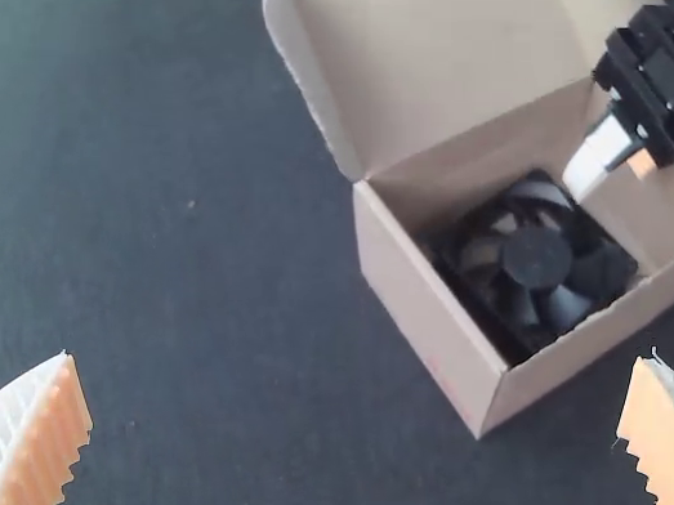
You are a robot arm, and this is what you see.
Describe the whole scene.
An open cardboard box sits on a dark surface with a black fan inside it. A black gripper with a pale fingertip reaches into the box from the upper right. Two ridged, pale orange and white gripper fingers show at the lower left and right edges.

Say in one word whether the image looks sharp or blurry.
Blurry

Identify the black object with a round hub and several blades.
It is a cooling fan.

Please verify whether the lens is less than 590 mm from the black cooling fan near column 534, row 269.
yes

